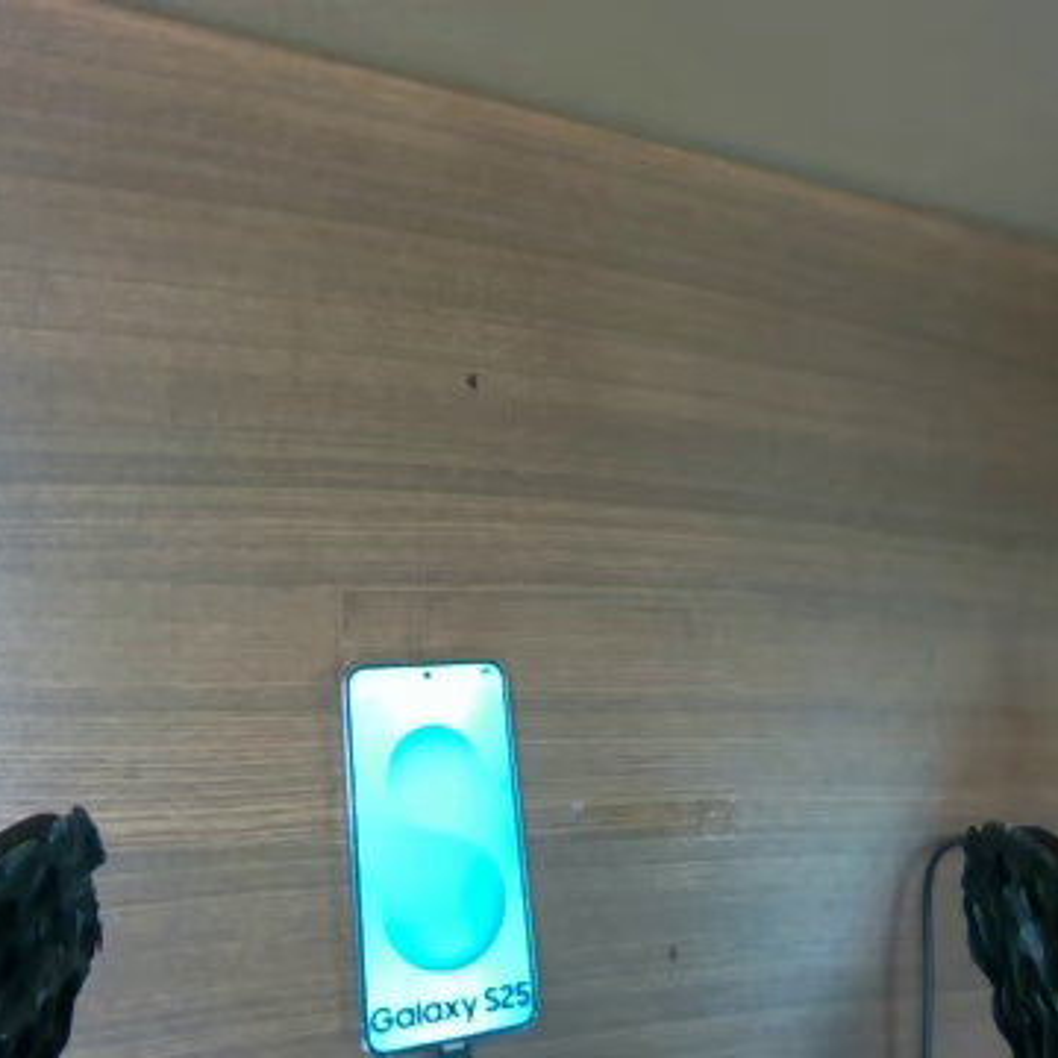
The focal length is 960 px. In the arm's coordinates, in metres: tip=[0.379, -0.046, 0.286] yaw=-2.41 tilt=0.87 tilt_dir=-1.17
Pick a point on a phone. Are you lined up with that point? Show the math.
Phone: at (433, 762)
Spot straight below the gripper: (259, 878)
Error right in the picture: about 0.063 m
Error up in the picture: about 0.045 m
Picture right, in the arm's axes = (cos(yaw), sin(yaw)) = (cos(-2.41), sin(-2.41)) = (-0.744, -0.668)
Picture up, in the arm's axes = (-sin(yaw), cos(yaw)) = (0.668, -0.744)
Move = error right * picture right + error up * picture up = 0.063 * (-0.744, -0.668) + 0.045 * (0.668, -0.744) = (-0.017, -0.076) m
Goal = tip + move = (0.379, -0.046) + (-0.017, -0.076) = (0.362, -0.122) m
Distance to move = sqrt((-0.017)^2 + (-0.076)^2) = 0.078 m
Lined up (within 0.02 m)? 0.078 >= 0.02, so no
